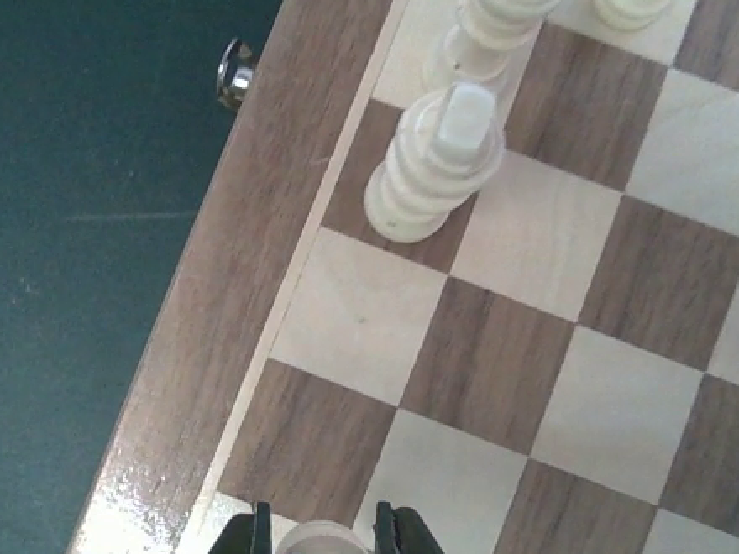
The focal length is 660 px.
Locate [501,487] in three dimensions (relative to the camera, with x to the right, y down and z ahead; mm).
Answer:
(28, 45, 140)

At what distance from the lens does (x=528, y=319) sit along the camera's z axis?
145mm

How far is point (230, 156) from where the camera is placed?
14.3cm

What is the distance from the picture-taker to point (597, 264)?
14.8 centimetres

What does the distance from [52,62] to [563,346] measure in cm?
14.3

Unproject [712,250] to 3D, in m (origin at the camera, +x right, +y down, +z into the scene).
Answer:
(0.074, -0.005, 0.151)

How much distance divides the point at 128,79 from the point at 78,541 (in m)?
0.113

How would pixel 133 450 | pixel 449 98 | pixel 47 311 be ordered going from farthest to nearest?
1. pixel 47 311
2. pixel 133 450
3. pixel 449 98

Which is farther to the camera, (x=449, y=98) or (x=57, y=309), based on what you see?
(x=57, y=309)

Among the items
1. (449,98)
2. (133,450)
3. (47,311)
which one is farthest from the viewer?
(47,311)

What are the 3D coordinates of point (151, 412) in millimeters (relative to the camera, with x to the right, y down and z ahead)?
(-46, 29, 135)

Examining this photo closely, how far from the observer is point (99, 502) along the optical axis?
132 millimetres

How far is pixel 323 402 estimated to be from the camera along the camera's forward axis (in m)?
0.139

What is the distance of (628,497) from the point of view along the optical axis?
0.143 m

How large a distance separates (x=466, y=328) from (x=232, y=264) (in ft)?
0.171

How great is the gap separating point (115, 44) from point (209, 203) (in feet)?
0.194

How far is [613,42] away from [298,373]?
101 millimetres

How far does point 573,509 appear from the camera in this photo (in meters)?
0.141

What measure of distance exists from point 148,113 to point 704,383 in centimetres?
14.5

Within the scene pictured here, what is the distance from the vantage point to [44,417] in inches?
6.07

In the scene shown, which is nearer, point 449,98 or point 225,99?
point 449,98

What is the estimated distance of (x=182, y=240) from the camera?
0.534ft

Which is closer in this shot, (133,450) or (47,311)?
(133,450)
